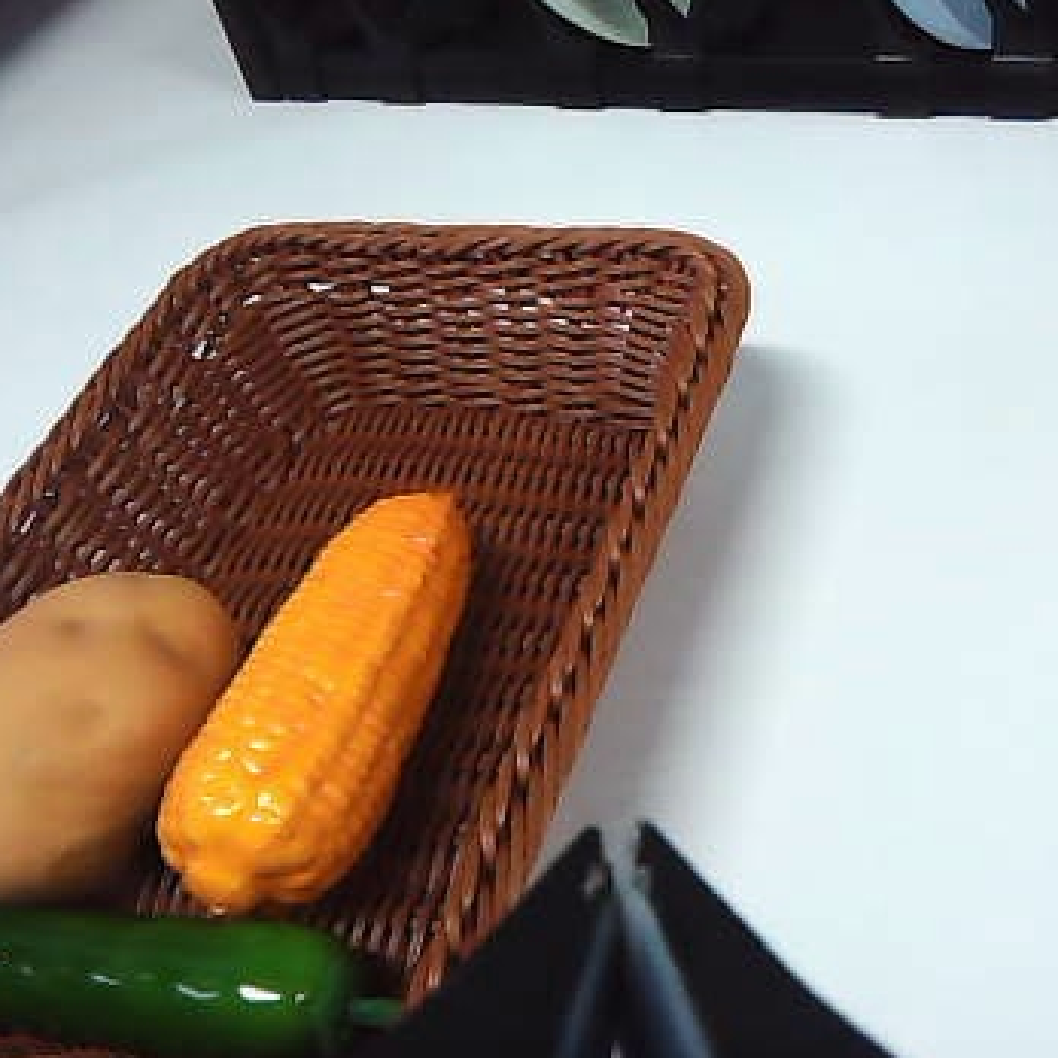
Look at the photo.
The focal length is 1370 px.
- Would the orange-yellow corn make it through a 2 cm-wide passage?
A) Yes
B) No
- B
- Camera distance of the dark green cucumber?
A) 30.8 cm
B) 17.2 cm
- A
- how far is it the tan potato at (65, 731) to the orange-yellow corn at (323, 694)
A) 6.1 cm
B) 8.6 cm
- A
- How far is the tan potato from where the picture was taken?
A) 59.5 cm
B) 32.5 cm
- B
